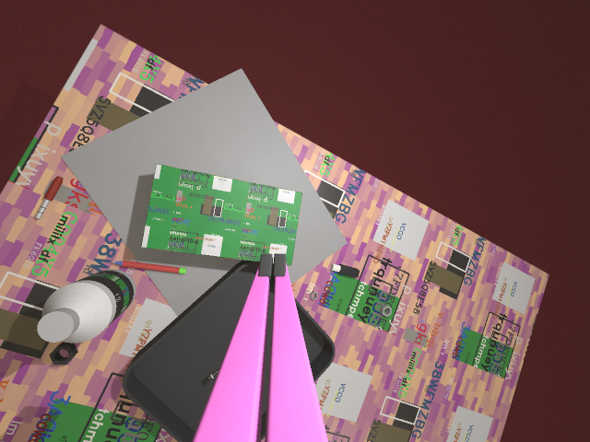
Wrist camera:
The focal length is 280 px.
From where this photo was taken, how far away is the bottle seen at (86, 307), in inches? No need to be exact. Approximately 12 inches.
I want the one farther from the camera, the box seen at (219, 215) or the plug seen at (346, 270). That's the plug.
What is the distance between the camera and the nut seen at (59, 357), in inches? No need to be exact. It's 16 inches away.
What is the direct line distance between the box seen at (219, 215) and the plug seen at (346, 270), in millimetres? Looks like 252 millimetres.
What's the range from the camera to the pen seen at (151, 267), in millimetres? About 430 millimetres.
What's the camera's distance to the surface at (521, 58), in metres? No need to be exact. Maybe 1.86 metres.
